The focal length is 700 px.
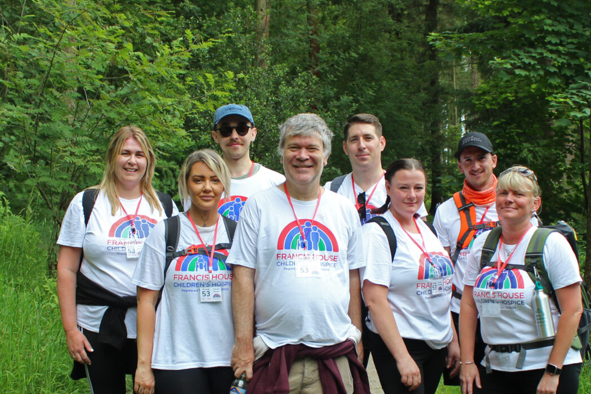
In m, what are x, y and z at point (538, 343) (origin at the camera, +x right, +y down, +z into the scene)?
(1.16, 0.69, 3.26)

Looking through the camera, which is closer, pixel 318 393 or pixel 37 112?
pixel 318 393

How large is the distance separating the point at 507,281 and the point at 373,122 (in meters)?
1.36

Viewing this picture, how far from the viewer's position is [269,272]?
3.26 metres

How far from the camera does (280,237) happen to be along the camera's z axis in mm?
3274

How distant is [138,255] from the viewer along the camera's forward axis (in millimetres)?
3790

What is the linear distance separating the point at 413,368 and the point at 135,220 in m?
1.70

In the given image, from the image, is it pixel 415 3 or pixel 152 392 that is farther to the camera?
pixel 415 3

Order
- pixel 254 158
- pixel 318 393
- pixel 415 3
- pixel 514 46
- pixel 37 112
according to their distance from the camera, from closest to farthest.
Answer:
pixel 318 393 → pixel 37 112 → pixel 514 46 → pixel 254 158 → pixel 415 3

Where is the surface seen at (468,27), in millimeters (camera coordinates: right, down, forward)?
(3946, -3826, 16247)

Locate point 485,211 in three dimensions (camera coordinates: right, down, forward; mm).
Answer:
(1135, 88, 4162)

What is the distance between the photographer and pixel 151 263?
343 cm

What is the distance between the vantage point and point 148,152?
4047 mm

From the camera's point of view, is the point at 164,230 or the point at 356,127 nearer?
the point at 164,230

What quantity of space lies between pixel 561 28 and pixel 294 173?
309 inches

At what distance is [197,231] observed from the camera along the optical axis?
351cm

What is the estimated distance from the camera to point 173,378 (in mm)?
3293

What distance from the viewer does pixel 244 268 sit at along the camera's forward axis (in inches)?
130

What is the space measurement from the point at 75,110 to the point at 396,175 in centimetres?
496

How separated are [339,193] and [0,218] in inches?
180

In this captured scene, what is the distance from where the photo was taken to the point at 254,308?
3.33m

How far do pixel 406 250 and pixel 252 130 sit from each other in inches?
49.5

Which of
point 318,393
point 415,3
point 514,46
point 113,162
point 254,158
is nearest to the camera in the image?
point 318,393
